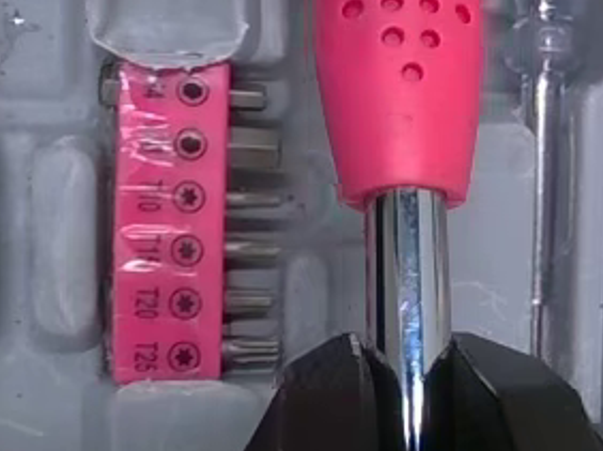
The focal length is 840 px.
the surface at (187,161) to the surface at (488,234) dist = 4.6 centimeters
dist the surface at (422,28) to the surface at (107,270) = 5.5 centimeters
the surface at (107,270) range from camera = 12.0 centimeters
the surface at (422,28) vs the surface at (328,238) closest = the surface at (422,28)
spatial distance the surface at (328,238) to the surface at (313,287) = 0.8 centimeters
